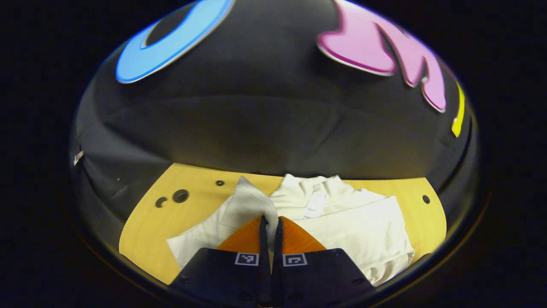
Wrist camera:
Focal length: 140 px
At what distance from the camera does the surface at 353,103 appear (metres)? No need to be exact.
~0.16 m

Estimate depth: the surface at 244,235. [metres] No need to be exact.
~0.09 m

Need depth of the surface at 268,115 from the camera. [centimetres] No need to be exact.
~20 cm

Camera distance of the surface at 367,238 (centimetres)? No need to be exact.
~19 cm

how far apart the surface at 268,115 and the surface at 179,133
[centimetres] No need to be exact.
~21 cm

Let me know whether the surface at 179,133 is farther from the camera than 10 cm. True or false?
True

